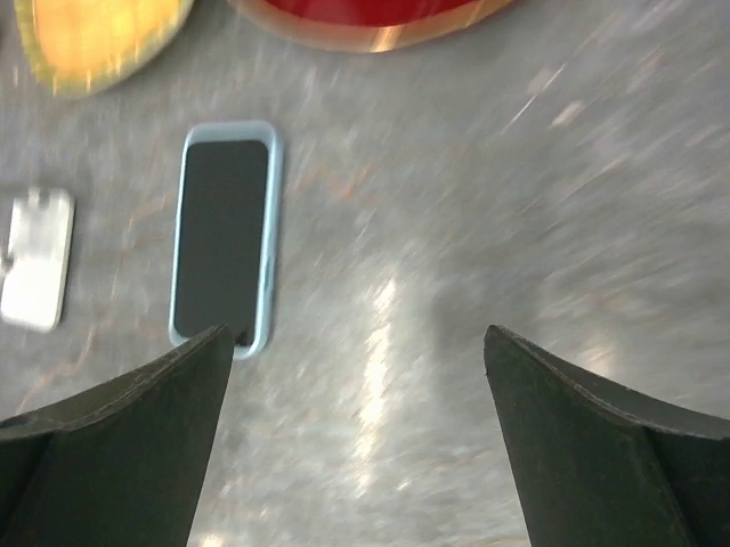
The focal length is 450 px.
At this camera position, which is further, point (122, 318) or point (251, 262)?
point (122, 318)

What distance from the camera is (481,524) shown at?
253 millimetres

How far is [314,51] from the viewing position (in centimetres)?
29.5

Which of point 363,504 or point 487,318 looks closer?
point 487,318

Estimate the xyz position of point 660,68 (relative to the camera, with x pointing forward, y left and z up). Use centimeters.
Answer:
(23.0, -15.5, 10.7)

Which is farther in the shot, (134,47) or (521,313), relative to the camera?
(134,47)

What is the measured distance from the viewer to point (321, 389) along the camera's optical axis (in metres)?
0.29

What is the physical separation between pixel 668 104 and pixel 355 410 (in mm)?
244

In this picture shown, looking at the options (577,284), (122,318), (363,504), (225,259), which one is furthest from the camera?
(122,318)

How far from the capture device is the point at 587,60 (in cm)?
24.1

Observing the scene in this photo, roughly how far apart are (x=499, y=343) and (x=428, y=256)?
13.7 centimetres

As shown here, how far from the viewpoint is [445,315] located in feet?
0.86

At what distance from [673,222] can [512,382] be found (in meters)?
0.17

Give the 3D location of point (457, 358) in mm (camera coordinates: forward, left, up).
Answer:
(260, -55, -49)

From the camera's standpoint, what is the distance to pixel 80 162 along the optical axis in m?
0.36

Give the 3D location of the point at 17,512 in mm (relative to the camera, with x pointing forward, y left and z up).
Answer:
(59, 46, -32)

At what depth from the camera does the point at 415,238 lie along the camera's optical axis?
270 mm

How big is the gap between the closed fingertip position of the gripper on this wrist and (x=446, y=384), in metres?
0.13

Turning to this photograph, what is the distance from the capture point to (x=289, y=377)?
0.29m

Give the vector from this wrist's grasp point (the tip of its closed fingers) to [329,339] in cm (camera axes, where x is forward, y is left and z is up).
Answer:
(13.7, 2.0, -2.1)

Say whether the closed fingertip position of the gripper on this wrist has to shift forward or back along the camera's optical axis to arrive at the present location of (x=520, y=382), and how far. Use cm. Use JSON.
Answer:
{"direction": "back", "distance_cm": 3.3}

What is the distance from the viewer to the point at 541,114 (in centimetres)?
24.8

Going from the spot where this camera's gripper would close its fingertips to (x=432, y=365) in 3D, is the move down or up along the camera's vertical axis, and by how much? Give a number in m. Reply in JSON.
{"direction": "down", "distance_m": 0.033}

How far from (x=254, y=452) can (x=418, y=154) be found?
22.4 cm

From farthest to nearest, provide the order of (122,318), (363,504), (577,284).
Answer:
(122,318)
(363,504)
(577,284)

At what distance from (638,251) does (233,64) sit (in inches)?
11.27

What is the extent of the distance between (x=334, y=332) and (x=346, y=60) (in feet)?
0.58
